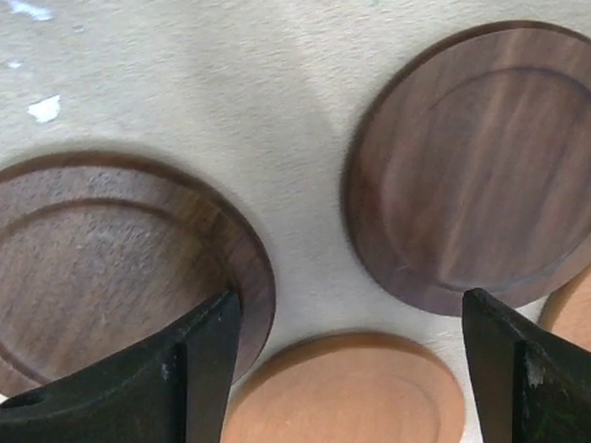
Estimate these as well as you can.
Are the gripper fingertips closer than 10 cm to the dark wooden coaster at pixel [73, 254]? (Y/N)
Y
